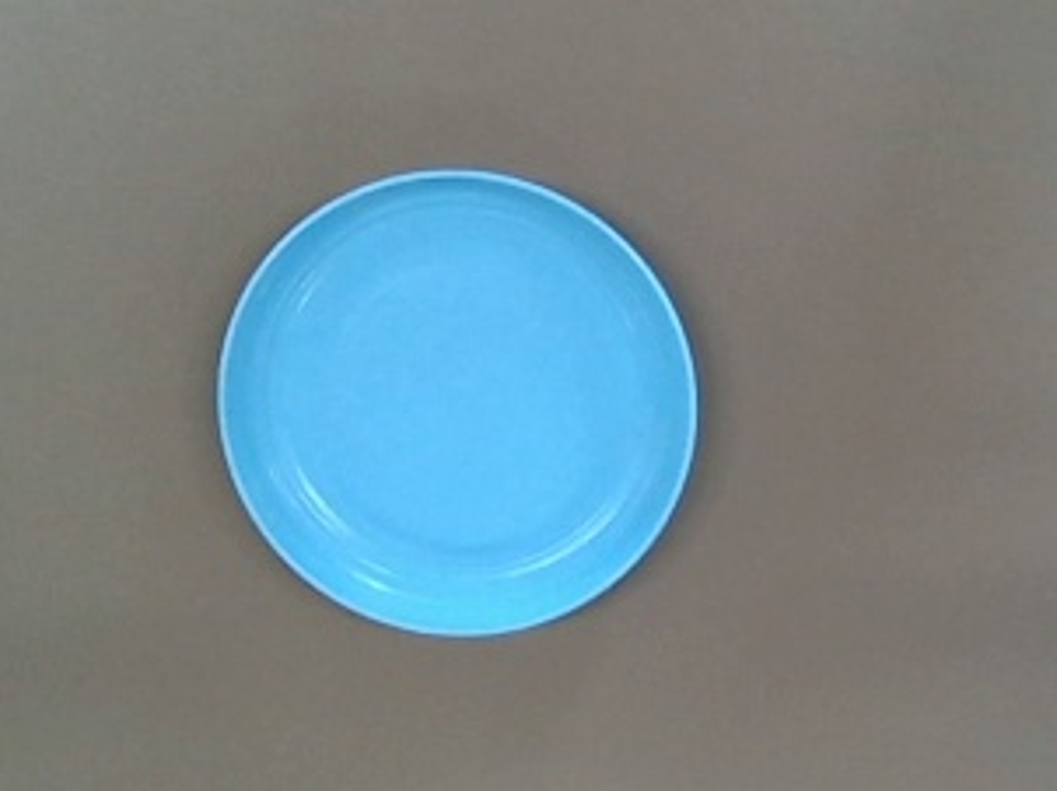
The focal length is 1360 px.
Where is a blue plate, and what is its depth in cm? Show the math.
Pixel: (453, 372)
Edge pixels: (218, 404), (694, 404)
Apparent size = 694 - 218 = 476 px
Real size ≈ 20.1 cm
Depth = focal length * real size / apparent size = 1360 * 20.1 / 476 = 57.4 cm
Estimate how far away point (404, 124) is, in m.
0.562
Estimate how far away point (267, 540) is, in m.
0.581
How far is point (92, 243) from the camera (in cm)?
57.5
